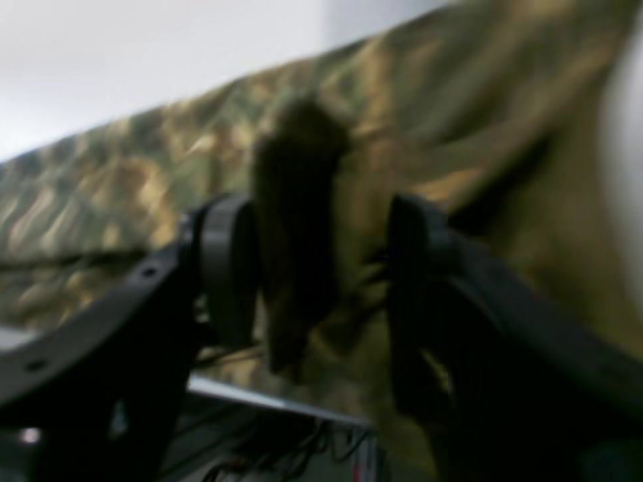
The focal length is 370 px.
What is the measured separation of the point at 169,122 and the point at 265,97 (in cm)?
7.8

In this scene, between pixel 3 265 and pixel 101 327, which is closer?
pixel 101 327

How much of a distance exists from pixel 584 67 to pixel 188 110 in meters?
0.220

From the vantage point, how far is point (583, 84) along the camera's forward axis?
155 millimetres

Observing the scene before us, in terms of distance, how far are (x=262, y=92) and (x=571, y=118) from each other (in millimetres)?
160

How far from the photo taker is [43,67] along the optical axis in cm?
35.6

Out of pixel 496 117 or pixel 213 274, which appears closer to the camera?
pixel 213 274

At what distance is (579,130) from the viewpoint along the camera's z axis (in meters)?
0.156

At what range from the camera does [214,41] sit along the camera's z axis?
0.842 ft

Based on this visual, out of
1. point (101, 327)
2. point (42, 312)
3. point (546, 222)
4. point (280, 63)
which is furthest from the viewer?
point (42, 312)

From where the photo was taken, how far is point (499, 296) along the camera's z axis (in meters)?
0.069

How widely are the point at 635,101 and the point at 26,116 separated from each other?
1.579 feet

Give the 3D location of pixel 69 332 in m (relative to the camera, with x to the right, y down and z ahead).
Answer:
(-0.044, 0.016, 0.063)

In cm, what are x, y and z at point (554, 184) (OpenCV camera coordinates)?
(10.0, -2.4, 15.7)

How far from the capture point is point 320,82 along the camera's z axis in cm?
20.3

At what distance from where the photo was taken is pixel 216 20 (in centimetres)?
25.7

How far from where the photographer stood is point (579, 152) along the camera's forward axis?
0.155 meters

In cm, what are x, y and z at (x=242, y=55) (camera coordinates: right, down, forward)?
(-5.3, -12.4, 24.5)

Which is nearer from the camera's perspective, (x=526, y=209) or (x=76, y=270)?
(x=526, y=209)

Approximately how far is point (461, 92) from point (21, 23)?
466 millimetres

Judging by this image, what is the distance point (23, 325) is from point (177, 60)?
0.267 meters

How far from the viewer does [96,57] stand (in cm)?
31.7

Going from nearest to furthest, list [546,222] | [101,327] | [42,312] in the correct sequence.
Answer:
[101,327]
[546,222]
[42,312]
